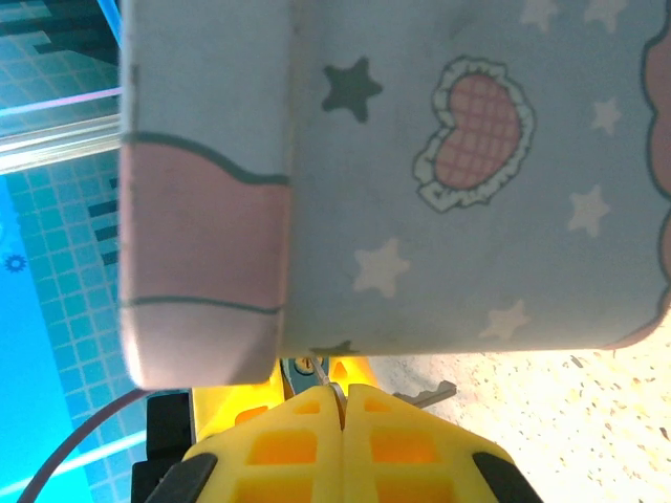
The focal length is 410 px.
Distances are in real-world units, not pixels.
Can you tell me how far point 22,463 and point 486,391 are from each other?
720 millimetres

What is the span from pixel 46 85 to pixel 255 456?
705 millimetres

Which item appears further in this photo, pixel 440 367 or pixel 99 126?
pixel 99 126

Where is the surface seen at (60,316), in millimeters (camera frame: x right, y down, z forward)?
(-444, 98, 652)

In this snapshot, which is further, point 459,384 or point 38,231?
point 38,231

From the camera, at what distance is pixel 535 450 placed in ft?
0.579

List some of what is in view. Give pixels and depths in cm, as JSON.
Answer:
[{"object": "speckled table", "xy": [545, 419], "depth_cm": 16.3}]

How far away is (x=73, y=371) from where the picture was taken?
2.109 feet

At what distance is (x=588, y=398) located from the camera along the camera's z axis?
13.7cm

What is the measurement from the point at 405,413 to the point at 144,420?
27.46 inches

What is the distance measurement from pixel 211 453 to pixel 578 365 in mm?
124

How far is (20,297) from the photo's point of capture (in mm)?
645

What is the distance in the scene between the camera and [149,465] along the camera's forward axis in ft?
0.507

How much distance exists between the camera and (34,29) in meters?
0.490

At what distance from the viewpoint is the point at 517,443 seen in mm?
189

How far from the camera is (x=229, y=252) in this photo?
1.83 inches

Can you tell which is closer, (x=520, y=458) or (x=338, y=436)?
(x=338, y=436)

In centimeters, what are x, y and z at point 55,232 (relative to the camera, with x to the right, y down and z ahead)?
(-46.5, -3.9, 67.1)
